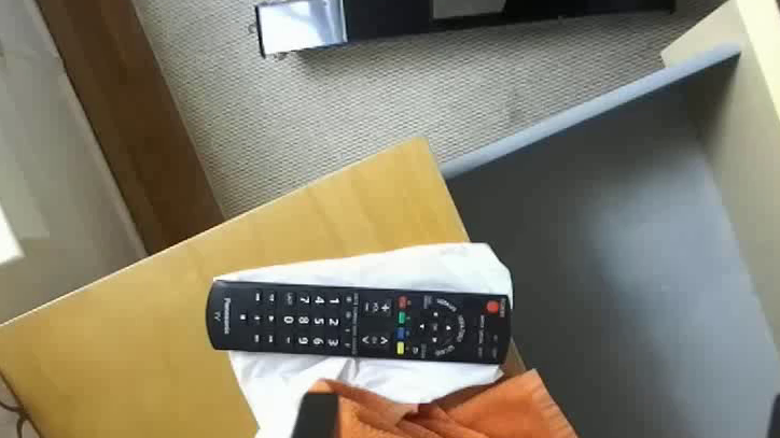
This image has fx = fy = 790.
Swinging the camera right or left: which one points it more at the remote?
left

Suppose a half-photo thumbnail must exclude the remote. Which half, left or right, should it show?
right

